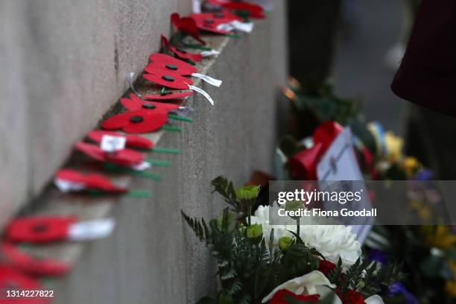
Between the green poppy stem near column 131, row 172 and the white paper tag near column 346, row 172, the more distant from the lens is the white paper tag.
